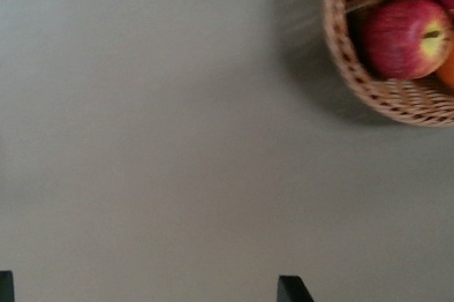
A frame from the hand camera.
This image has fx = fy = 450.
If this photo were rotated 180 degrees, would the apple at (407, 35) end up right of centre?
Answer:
no
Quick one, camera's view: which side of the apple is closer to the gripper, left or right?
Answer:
left
